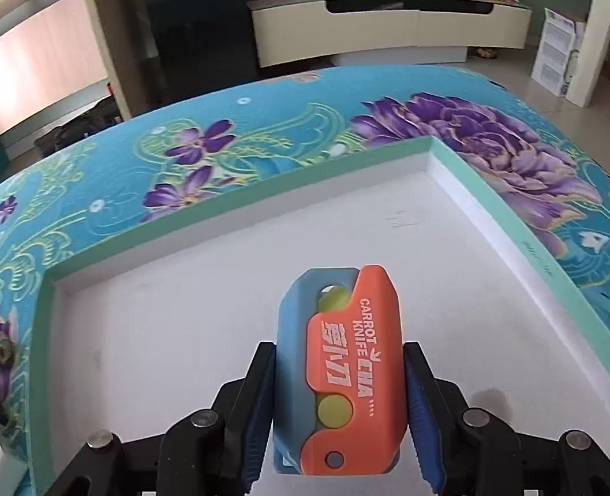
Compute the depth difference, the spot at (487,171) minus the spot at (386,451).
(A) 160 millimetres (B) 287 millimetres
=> (A)
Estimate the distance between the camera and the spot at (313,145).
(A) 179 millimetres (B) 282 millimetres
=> (B)
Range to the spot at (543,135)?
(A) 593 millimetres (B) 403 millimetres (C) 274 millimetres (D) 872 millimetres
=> (C)
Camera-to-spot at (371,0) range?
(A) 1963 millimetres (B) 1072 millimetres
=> (B)
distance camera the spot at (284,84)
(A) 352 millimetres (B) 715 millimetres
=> (A)
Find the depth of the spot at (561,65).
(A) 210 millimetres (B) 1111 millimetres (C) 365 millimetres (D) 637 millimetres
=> (B)
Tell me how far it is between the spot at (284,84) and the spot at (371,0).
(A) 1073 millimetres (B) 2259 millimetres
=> (A)
